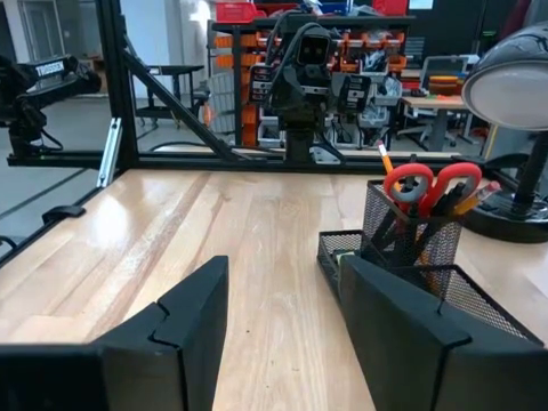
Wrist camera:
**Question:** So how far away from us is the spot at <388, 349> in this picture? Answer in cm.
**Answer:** 7.7 cm

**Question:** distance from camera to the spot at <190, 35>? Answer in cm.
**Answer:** 494.8 cm

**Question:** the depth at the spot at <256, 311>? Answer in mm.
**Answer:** 363 mm

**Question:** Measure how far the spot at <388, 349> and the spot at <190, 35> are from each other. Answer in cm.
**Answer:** 553.8 cm

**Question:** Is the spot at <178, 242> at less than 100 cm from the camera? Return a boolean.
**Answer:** true

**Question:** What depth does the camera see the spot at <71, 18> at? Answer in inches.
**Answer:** 188.8 in

